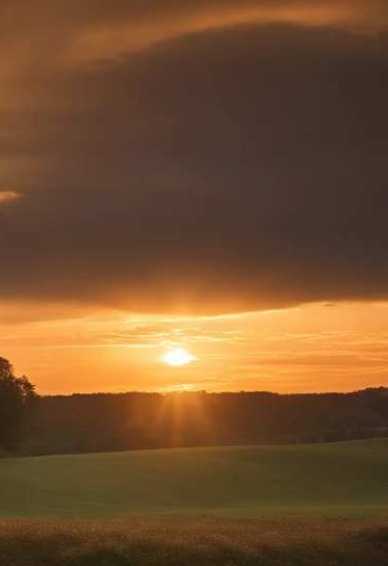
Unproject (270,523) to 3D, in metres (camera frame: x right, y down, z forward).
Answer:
(4.33, 13.73, 55.93)

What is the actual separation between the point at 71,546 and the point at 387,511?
1432 inches

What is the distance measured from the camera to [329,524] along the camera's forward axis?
181ft

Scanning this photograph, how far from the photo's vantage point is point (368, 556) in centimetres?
4719

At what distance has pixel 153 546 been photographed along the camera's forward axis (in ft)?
152

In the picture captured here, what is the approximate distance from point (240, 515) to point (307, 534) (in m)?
20.5

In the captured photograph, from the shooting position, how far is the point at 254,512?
251ft

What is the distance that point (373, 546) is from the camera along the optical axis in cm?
4835

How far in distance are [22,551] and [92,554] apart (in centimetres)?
332

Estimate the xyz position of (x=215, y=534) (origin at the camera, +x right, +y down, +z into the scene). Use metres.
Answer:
(1.07, 12.57, 48.95)

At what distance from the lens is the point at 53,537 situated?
1869 inches

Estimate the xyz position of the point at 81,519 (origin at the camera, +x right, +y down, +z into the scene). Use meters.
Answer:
(-6.73, 14.25, 58.46)

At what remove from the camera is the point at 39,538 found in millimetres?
47094

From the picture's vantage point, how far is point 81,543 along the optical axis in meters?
46.5

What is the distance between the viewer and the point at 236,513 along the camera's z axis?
73.8 m
